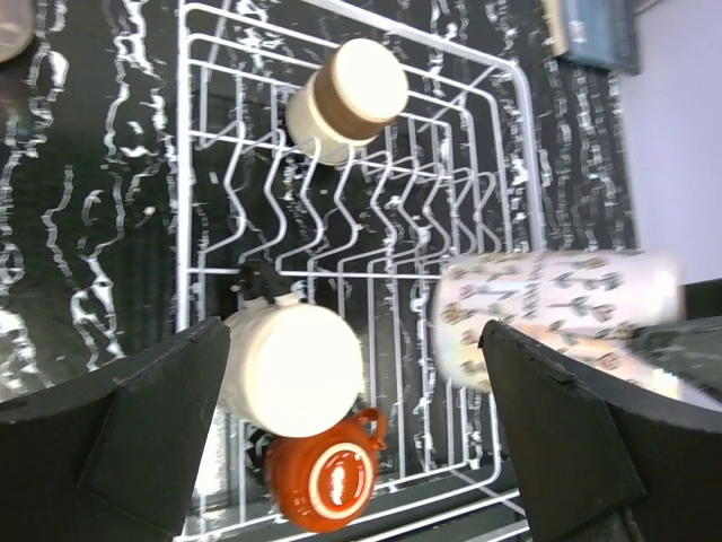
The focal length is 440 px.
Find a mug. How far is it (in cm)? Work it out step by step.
Location: (322, 474)
Edge pixels: (274, 494), (377, 461)
Span in pixels = √((377 - 274)² + (494 - 461)²) = 108 px
Actual span ≈ 7.6 cm
Distance = focal length × actual span / span in pixels = 440 × 7.6 / 108 = 31.0 cm
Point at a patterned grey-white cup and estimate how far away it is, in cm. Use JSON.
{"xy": [572, 299], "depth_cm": 21.6}
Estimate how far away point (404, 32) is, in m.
0.353
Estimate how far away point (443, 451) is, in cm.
45.0
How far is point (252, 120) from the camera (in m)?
0.396
